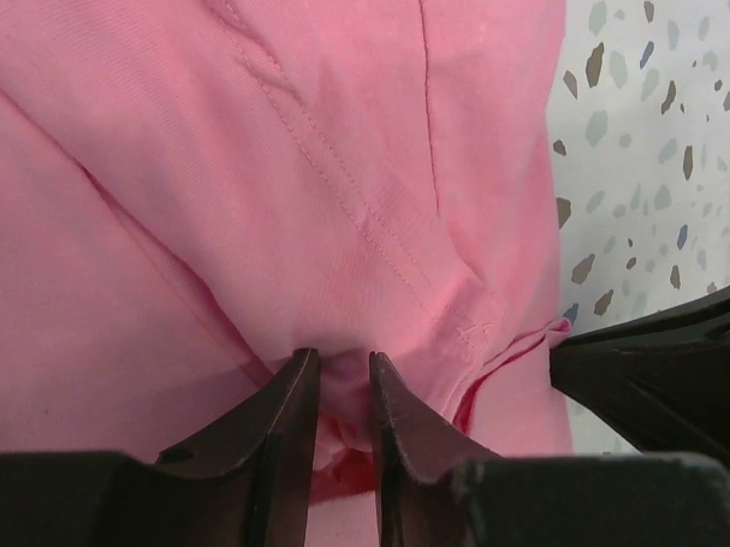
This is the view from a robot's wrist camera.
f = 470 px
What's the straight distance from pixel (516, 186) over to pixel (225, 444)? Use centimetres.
approx. 13.9 cm
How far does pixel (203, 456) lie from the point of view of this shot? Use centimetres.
approx. 7.0 cm
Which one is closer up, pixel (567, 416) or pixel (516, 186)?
pixel (516, 186)
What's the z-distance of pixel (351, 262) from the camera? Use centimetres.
approx. 14.0 cm
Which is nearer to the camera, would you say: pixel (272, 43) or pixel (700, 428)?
pixel (272, 43)
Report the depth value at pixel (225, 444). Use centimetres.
approx. 7.7 cm
